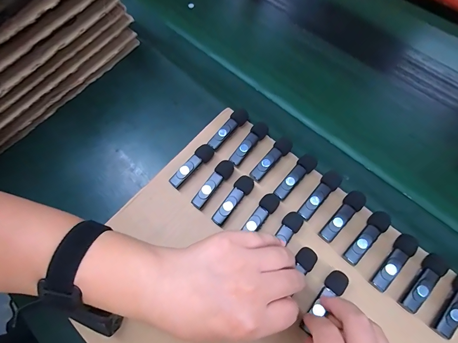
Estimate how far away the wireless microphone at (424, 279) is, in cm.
26.4
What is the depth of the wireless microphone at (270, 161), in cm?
32.3
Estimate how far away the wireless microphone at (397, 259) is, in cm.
27.2
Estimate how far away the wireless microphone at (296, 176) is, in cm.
31.4
